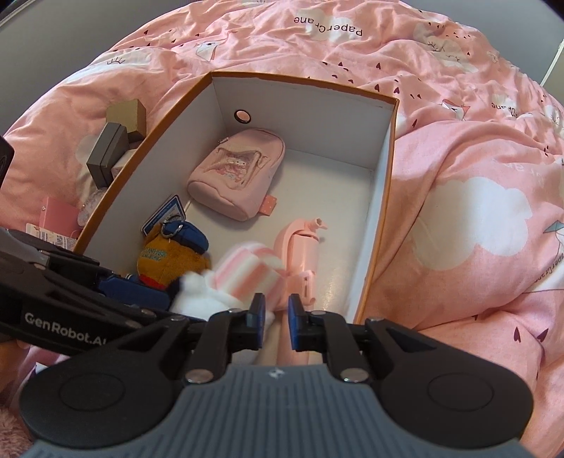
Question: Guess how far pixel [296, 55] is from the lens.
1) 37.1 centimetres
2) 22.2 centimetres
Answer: 1

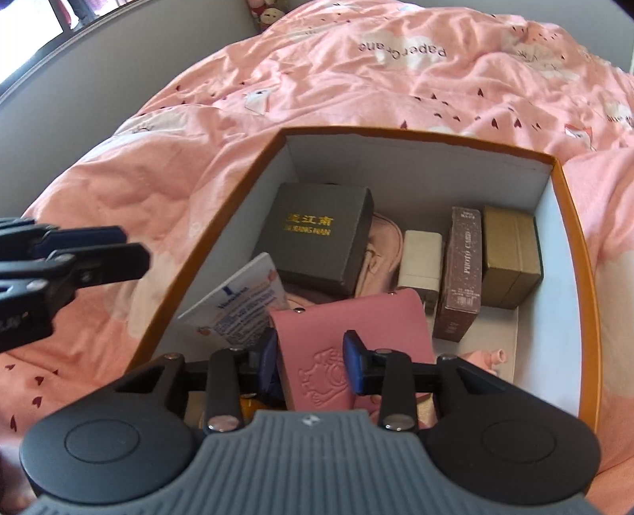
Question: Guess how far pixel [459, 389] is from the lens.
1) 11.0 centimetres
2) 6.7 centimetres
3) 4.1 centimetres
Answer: 2

